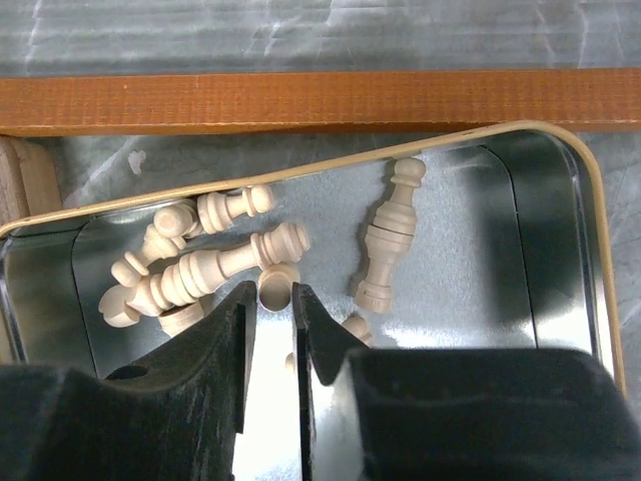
The range from the camera to pixel (x=231, y=216) is 16.3 centimetres.
Pixel (x=316, y=262) has a depth from the camera of 17.8 centimetres.
The direct distance between pixel (x=316, y=262) and pixel (x=527, y=297) works out to 8.5 centimetres.
The segment joining pixel (x=527, y=399) and pixel (x=231, y=216) has a length of 14.0 centimetres.
The estimated depth of pixel (x=527, y=399) from the camera is 3.4 centimetres.
Looking at pixel (x=633, y=377) and pixel (x=167, y=133), the camera sits closer to pixel (x=167, y=133).
Seen from the camera, pixel (x=160, y=138) lies at a depth of 17.5 centimetres.
distance from pixel (x=160, y=138) to pixel (x=633, y=377) is roughly 21.8 centimetres
